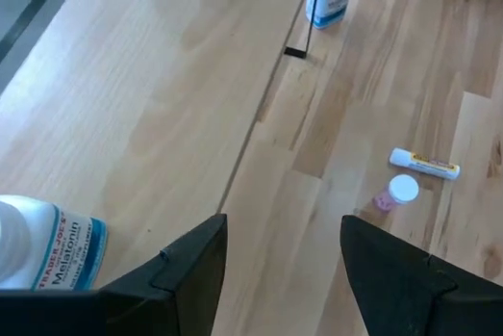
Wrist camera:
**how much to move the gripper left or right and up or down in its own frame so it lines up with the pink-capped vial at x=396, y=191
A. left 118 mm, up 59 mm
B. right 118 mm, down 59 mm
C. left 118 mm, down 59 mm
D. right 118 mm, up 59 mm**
B. right 118 mm, down 59 mm

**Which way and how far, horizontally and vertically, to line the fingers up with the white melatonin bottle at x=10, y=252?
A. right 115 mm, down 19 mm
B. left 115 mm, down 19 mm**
B. left 115 mm, down 19 mm

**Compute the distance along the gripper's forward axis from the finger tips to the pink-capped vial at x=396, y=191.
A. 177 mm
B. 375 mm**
A. 177 mm

